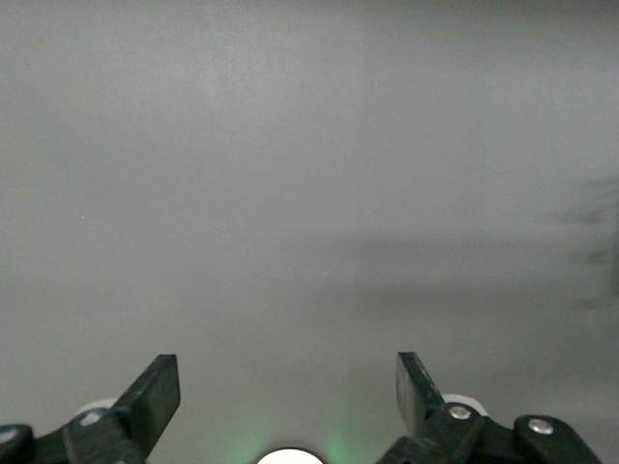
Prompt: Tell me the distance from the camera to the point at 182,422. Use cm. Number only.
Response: 68.0

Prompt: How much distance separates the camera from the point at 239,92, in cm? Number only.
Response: 53.7

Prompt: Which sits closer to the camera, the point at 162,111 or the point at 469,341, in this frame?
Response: point at 162,111

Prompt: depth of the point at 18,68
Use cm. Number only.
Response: 53.2

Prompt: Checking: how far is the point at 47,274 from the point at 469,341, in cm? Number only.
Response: 71.0

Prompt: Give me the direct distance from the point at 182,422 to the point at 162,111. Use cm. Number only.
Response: 54.1

